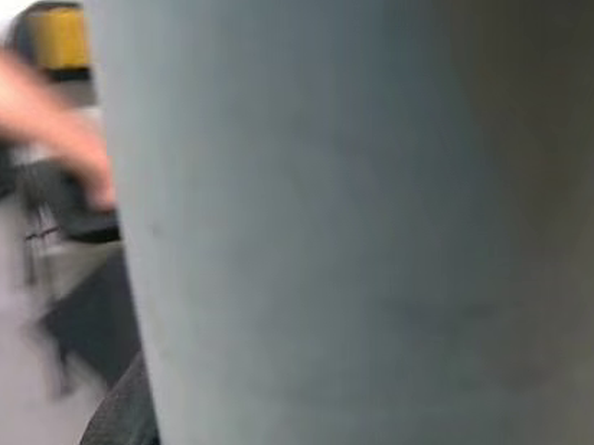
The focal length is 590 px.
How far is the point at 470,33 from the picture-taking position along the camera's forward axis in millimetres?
39

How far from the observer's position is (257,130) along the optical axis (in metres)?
0.043

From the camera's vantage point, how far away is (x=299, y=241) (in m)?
0.047

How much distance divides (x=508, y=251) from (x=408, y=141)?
0.49 inches

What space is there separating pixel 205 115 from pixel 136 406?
0.126 ft

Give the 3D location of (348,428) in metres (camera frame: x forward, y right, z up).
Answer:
(0.053, 0.005, -0.019)

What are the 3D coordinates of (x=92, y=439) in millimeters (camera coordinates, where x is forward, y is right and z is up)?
(65, -23, -24)

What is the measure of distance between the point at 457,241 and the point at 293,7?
0.021 meters

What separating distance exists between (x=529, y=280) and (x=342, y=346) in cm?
1.6

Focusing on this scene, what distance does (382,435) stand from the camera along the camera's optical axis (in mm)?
53

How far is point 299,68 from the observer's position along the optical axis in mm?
41

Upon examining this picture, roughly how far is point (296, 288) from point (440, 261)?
0.039ft

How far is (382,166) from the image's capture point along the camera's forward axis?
0.141 feet

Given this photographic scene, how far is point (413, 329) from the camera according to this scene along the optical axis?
0.048m

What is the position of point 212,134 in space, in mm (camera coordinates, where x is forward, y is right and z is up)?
(45, -7, 7)

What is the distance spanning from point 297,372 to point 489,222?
21mm

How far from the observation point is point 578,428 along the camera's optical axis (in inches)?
2.18

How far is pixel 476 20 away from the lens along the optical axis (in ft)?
0.127
